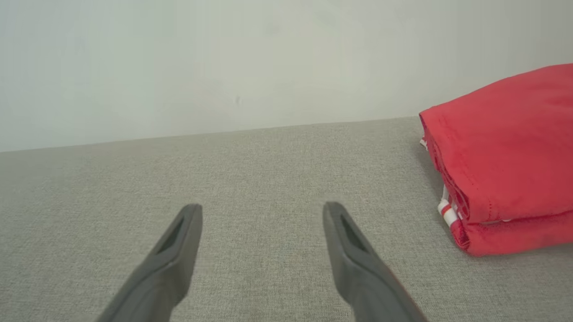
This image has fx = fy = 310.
| the garment located at (539, 156) camera depth (centimetres) | 23.2 |
| nearer of the surface at (494, 107) and the surface at (300, 77) | surface at (494, 107) |
| closest between the surface at (415, 221) and the surface at (27, 69) | surface at (415, 221) |
| closer to viewer the surface at (219, 293) vs the surface at (48, 243) | surface at (219, 293) |
| lens-to-surface at (37, 137) distance (centimetres) | 65.2 |
| d(the surface at (415, 221), the garment located at (539, 156)) (centimetres) | 10.0 |
